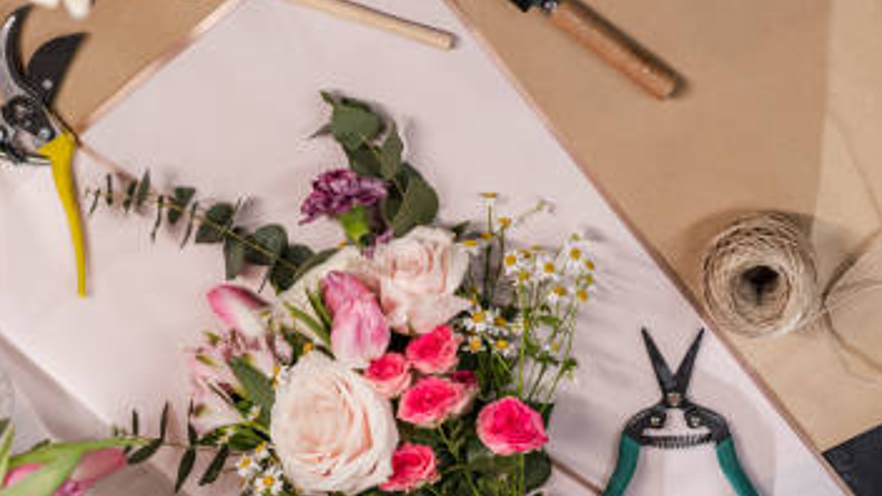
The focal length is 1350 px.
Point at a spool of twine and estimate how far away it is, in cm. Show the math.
Location: (762, 276)
Opposite edges: (752, 336), (773, 214)
Apparent span = √((773 - 752)² + (336 - 214)²) = 124 px
True span ≈ 8.4 cm
Depth = focal length × true span / apparent span = 1350 × 8.4 / 124 = 91.5 cm
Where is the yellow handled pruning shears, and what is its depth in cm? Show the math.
Location: (21, 136)
Opposite edges: (28, 8), (78, 294)
Apparent span = √((78 - 28)² + (294 - 8)²) = 290 px
True span ≈ 20.6 cm
Depth = focal length × true span / apparent span = 1350 × 20.6 / 290 = 95.9 cm
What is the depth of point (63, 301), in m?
0.99
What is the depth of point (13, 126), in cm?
96.1
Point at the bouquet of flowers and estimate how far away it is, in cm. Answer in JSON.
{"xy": [409, 387], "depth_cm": 82.4}
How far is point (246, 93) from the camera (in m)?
0.96
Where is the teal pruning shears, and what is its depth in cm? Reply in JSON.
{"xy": [670, 442], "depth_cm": 97.5}
